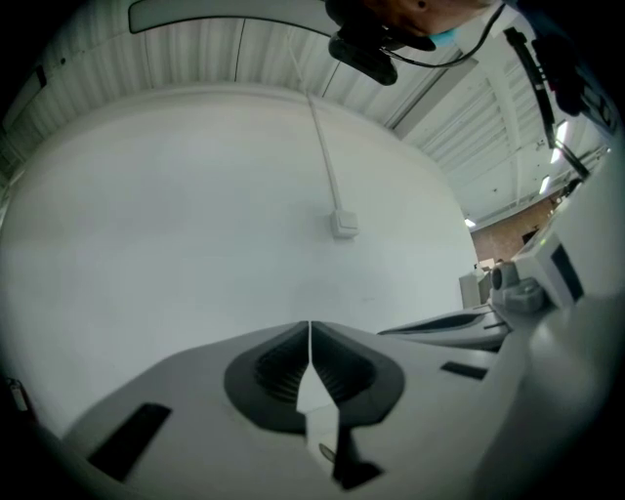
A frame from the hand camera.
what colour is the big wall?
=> white, or a very pale grey
Answer this for the image: the spot at 444,208 closer to the camera than the spot at 260,149?
=> no
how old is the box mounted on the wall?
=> can't tell that from the photo
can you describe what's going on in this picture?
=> it's a wide fisheye view of an indoor space, with a big plain wall and a ribbed ceiling overhead. a pale, smooth piece of equipment with a dark recess fills the bottom, and part of a person wearing dark gear shows at the top. more equipment and some bright lights are off to the right.
Looking at this photo, would you say the spot at 295,232 is nearer to the camera than the spot at 329,214?
=> yes
Estimate the distance between the camera and the small box at pixel 342,224. (Unit: centimeters) Round it.
=> 47
